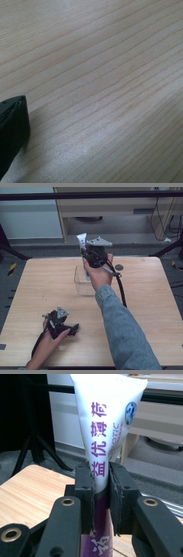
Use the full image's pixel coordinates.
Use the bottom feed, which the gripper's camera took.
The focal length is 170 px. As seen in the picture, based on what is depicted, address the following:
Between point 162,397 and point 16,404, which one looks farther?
point 16,404

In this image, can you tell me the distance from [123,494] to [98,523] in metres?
0.033

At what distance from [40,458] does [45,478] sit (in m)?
1.198

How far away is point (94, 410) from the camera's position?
0.276ft

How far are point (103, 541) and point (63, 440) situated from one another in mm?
1745

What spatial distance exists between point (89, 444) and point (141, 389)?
0.126ft

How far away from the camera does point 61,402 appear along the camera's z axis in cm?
152.9

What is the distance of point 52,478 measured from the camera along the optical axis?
1.662 ft

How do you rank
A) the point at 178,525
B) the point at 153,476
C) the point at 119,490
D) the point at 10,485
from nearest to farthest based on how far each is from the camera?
the point at 178,525 → the point at 119,490 → the point at 10,485 → the point at 153,476

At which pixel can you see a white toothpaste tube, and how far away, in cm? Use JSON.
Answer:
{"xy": [106, 423], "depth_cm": 8.5}

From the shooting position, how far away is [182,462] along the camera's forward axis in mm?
1567

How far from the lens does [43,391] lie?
128.6 centimetres

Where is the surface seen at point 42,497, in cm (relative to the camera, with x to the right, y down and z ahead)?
(-13.4, 8.6, 44.6)

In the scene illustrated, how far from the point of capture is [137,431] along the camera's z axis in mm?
1344

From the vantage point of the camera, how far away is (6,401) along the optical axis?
1.374 m

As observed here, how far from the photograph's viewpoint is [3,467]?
1.627 metres

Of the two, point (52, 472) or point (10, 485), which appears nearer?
point (10, 485)

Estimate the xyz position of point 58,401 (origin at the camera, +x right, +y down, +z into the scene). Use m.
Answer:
(-0.310, -0.602, 1.533)
